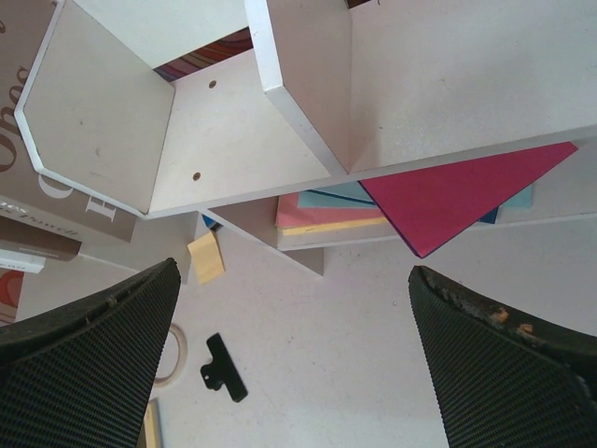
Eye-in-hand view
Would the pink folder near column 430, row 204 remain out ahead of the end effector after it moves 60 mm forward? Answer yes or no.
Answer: Yes.
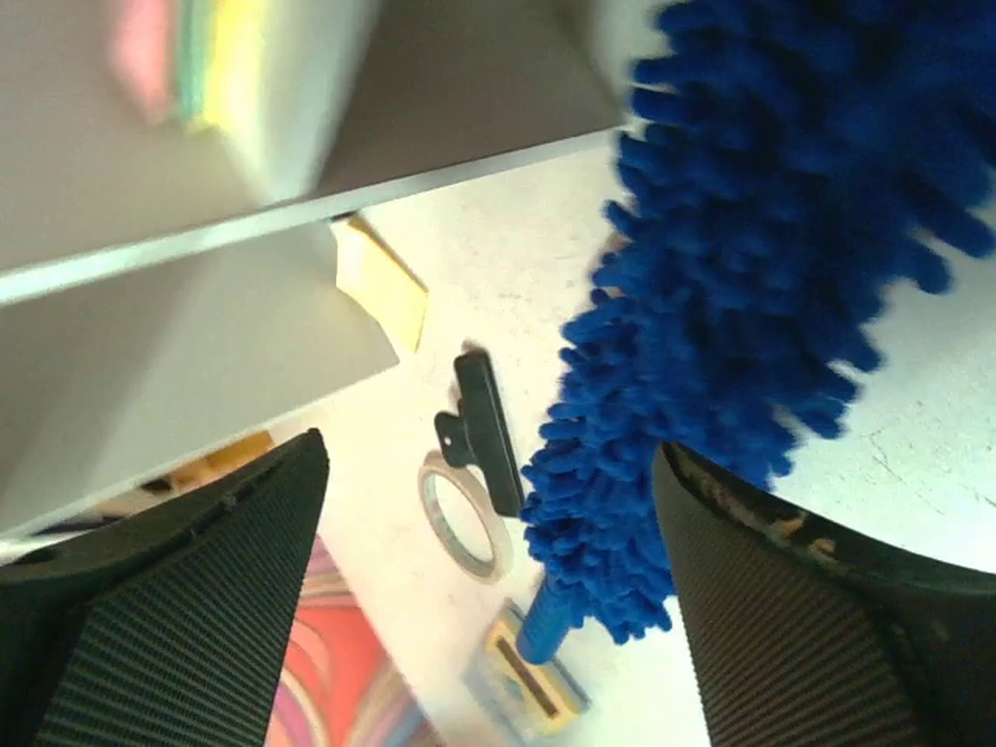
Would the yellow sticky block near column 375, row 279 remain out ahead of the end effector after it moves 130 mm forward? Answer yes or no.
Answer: Yes.
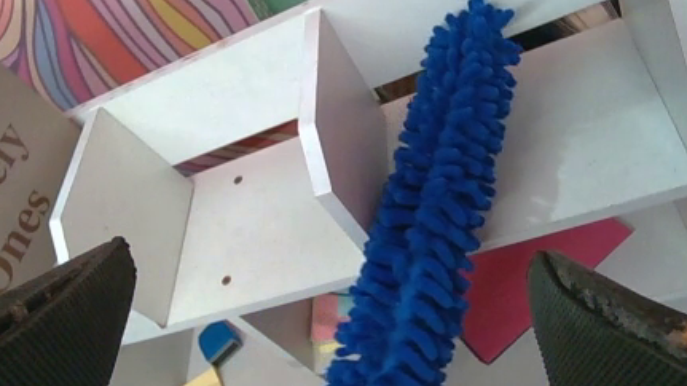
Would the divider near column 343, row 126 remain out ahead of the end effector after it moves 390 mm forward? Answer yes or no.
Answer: No.
